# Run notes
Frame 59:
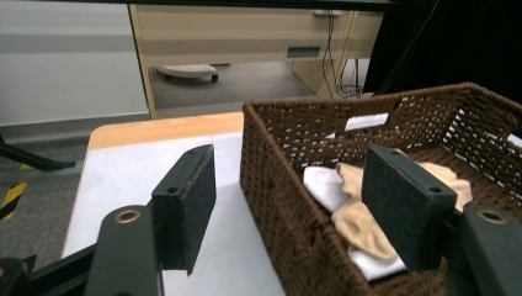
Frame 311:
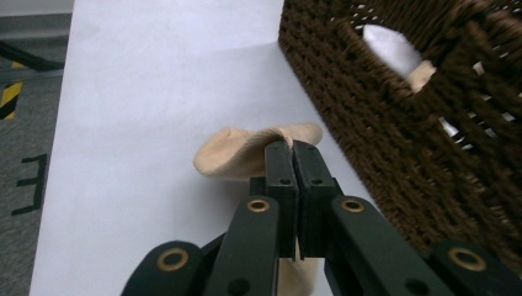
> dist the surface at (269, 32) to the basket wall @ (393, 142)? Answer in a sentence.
As the crow flies, the surface at (269, 32) to the basket wall @ (393, 142) is 19.8 cm.
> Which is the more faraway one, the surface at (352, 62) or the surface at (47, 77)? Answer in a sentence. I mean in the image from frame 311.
Looking at the surface at (352, 62) and the surface at (47, 77), the one further back is the surface at (47, 77).
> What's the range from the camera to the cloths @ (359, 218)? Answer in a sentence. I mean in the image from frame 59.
The cloths @ (359, 218) sits 29.3 cm from the camera.
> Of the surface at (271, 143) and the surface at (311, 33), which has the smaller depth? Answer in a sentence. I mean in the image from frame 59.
Looking at the surface at (271, 143) and the surface at (311, 33), the camera sits closer to the surface at (271, 143).
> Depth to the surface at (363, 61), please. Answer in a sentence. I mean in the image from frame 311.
The z-distance from the camera to the surface at (363, 61) is 16.8 cm.
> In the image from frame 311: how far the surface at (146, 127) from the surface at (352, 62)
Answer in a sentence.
As the crow flies, the surface at (146, 127) to the surface at (352, 62) is 15.8 cm.
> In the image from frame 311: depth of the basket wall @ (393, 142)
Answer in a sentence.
From where the picture was taken, the basket wall @ (393, 142) is about 16.0 cm away.
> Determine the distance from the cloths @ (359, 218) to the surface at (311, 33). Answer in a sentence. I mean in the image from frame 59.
The segment joining the cloths @ (359, 218) and the surface at (311, 33) has a length of 146.4 cm.
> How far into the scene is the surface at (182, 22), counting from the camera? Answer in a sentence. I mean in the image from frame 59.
Seen from the camera, the surface at (182, 22) lies at a depth of 129.1 cm.
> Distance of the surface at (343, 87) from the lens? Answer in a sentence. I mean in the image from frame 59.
The depth of the surface at (343, 87) is 195.2 cm.
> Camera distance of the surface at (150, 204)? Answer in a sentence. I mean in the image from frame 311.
From where the picture was taken, the surface at (150, 204) is about 17.1 cm away.
